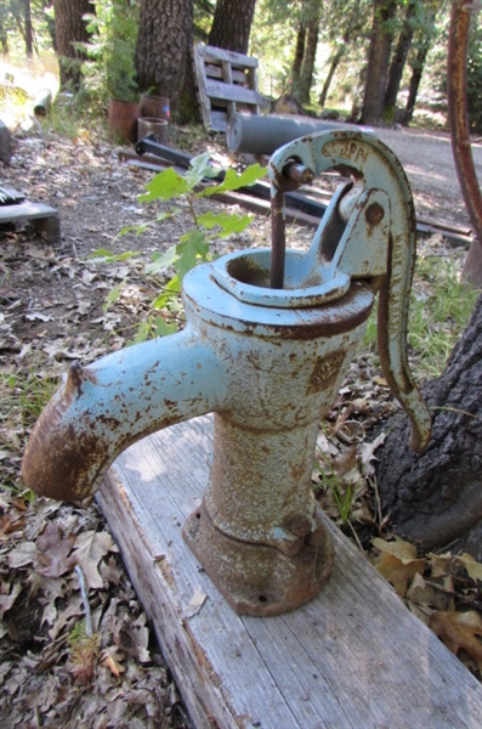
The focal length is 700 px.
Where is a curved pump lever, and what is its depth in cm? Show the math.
Position in the image: (363, 242)
Endpoints: (324, 133), (426, 444)
Size in pixels = √((426 - 324)² + (444 - 133)²) = 327 px
Real size ≈ 27.6 cm
Depth = focal length · real size / size in pixels = 700 · 27.6 / 327 = 59.1 cm
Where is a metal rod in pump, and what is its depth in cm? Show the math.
Position in the image: (278, 215)
Endpoints: (271, 287), (294, 160)
Size in pixels = √((294 - 271)² + (287 - 160)²) = 129 px
Real size ≈ 10.6 cm
Depth = focal length · real size / size in pixels = 700 · 10.6 / 129 = 57.5 cm
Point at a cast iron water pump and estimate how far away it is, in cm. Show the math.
Position in the image: (256, 376)
Endpoints: (183, 532), (391, 153)
Size in pixels = √((391 - 183)² + (532 - 153)²) = 432 px
Real size ≈ 35.8 cm
Depth = focal length · real size / size in pixels = 700 · 35.8 / 432 = 58.0 cm
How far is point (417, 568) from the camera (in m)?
0.742
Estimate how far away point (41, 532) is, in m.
0.825
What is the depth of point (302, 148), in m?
0.561
